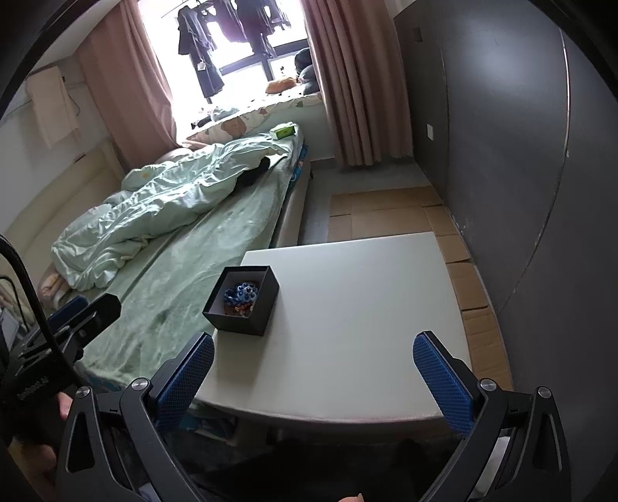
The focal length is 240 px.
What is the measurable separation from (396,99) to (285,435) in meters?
1.928

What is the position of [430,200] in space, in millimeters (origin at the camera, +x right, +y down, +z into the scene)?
(703, -392, 1258)

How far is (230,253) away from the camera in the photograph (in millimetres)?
595

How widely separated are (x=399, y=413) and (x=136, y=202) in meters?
1.436

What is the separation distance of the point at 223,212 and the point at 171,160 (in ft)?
3.851

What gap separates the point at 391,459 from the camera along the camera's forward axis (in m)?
0.494

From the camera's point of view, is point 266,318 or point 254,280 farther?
point 254,280

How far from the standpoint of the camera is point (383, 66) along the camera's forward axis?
1093 mm

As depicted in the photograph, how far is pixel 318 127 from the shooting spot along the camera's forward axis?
1586 mm

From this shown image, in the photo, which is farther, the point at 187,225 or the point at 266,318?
the point at 187,225

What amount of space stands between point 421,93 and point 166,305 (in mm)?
1600

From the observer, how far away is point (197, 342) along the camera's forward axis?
0.095 metres

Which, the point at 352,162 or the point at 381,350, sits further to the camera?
the point at 352,162

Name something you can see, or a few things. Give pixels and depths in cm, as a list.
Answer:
- beads (240, 294): 41.9 cm

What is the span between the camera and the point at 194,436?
0.512 m

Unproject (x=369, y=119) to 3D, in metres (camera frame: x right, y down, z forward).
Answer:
(0.393, -1.014, 1.386)

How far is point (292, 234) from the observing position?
1.028 meters

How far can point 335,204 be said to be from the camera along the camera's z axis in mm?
1452
